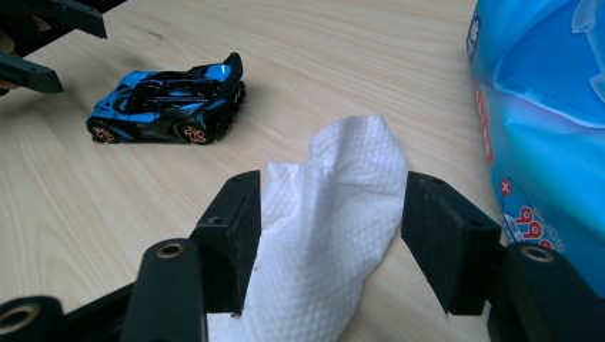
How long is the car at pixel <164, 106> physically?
5.0 inches
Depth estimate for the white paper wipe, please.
6.5 inches
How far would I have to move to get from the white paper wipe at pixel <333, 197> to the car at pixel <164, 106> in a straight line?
5.9 inches
